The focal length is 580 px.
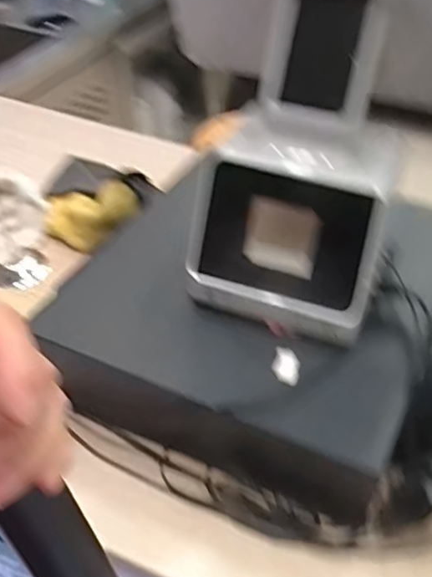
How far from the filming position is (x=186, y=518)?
0.47 m

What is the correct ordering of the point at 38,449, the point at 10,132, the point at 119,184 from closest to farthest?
1. the point at 38,449
2. the point at 119,184
3. the point at 10,132

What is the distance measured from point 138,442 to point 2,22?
1504 millimetres

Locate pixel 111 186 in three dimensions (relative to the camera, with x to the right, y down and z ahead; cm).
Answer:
(-12.2, -11.9, 71.1)

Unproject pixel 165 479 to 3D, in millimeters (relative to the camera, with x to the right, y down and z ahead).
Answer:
(-46, 171, 508)

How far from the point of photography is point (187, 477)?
19.97 inches

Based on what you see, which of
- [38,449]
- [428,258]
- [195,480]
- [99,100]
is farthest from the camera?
[99,100]

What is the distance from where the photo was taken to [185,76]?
238.5 centimetres

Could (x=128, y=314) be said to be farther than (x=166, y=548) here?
Yes

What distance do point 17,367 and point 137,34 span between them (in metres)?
1.62

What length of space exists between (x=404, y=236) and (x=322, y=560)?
32.8 cm

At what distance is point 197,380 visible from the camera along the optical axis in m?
0.46

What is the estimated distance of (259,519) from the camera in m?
0.47

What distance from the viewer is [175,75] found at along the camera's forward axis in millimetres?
2355

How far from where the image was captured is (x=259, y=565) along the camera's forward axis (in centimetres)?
43.9

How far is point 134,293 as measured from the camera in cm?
52.2

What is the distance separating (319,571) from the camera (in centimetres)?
43.7

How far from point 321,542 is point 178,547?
117 mm

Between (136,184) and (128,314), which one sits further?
(136,184)

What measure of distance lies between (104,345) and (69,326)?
0.135 ft

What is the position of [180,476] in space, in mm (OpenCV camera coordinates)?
(-32, 168, 509)

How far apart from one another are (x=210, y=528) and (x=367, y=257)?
256mm

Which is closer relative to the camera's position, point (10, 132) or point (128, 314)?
point (128, 314)
